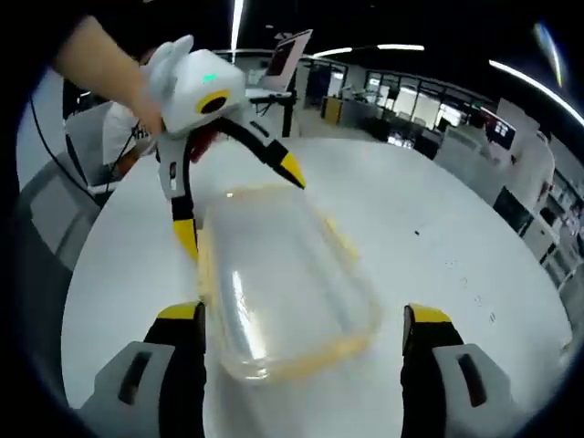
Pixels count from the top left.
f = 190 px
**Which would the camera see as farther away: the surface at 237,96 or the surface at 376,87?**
The surface at 376,87

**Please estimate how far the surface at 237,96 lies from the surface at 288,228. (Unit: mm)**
185 millimetres

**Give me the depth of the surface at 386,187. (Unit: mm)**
412 millimetres

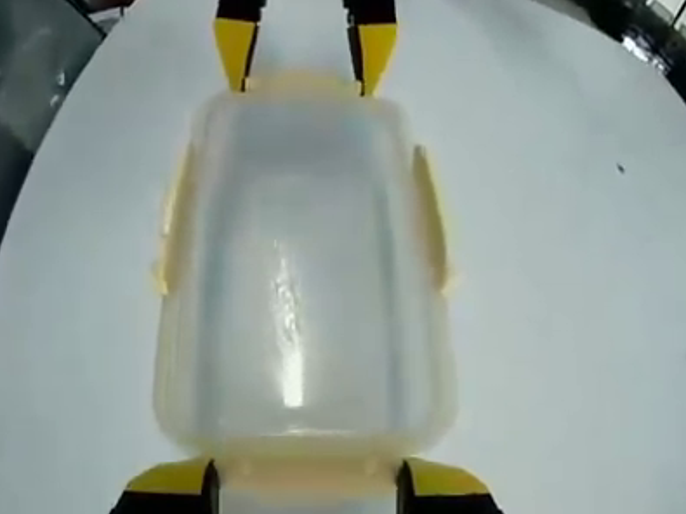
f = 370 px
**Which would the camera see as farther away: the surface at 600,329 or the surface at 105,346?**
The surface at 600,329

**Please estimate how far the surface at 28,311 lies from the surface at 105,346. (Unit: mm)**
74 millimetres

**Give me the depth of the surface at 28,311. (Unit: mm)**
180 millimetres

